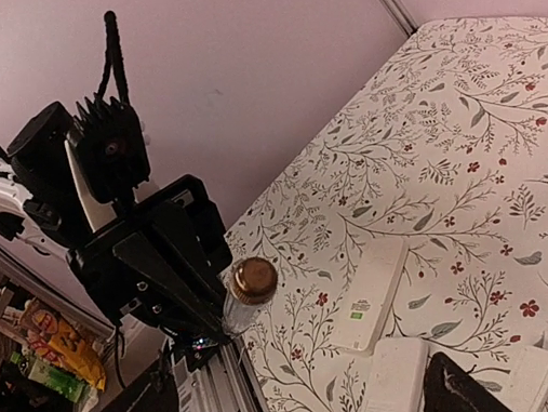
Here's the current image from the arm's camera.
Which has the larger depth value, the point at column 30, row 401 or the point at column 439, row 67?
Answer:
The point at column 30, row 401
How far away from the viewer does the point at column 67, row 342 sit?
Answer:
726 mm
Need depth of the point at column 7, row 42 from the camera.
Answer:
532 mm
which one closer to camera, the point at column 460, row 123 or the point at column 294, row 242?
Answer:
The point at column 460, row 123
How far does the point at column 495, row 81 lie from the point of view of this shot?
Answer:
447 mm
How much is the distance from the point at column 460, row 123 to the point at column 30, row 401?
Answer:
4158 mm
Between the point at column 294, row 242 and the point at column 7, row 42, what's the distance?
Answer:
660 mm
